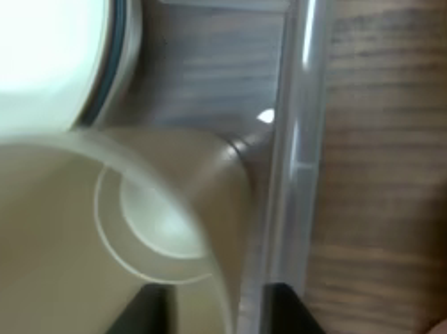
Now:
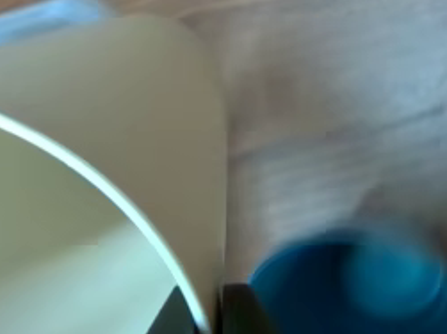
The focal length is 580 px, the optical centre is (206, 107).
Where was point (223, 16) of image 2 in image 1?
out of view
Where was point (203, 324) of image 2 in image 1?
on the gripper
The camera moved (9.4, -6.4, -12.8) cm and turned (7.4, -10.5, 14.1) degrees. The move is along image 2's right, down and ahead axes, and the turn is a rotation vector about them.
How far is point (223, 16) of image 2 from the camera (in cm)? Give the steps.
In image 1: out of view, so can't triangulate
Depth by eye: about 41.1 cm
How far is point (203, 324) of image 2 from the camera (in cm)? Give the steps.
In image 1: it moves with the camera, so can't triangulate
Depth by eye: about 7.5 cm
